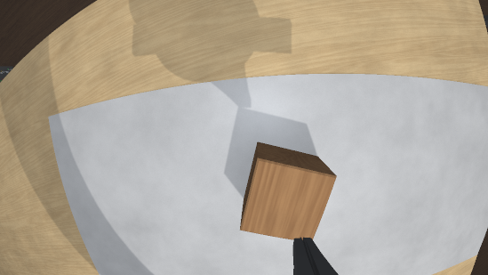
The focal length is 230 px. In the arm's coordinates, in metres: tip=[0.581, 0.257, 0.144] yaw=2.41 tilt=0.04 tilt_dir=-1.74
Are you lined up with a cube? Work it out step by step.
Cube: at (285, 193)
Going straight down, the gripper lands at: (288, 197)
Gap right in the picture ≈ -0.001 m
Gap up in the picture ≈ 0.003 m
Picture right, in the arm's axes = (cos(yaw), sin(yaw)) = (cos(2.41), sin(2.41)) = (-0.744, 0.668)
Picture up, in the arm's axes = (-sin(yaw), cos(yaw)) = (-0.668, -0.744)
Move = gap right × picture right + gap up × picture up = -0.001 × (-0.744, 0.668) + 0.003 × (-0.668, -0.744) = (-0.001, -0.003) m
Target = tip + move = (0.581, 0.257) + (-0.001, -0.003) = (0.580, 0.254) m
Length of the move = √((-0.001)² + (-0.003)²) = 0.003 m
Lined up (within 0.02 m)? 0.003 < 0.02, so yes
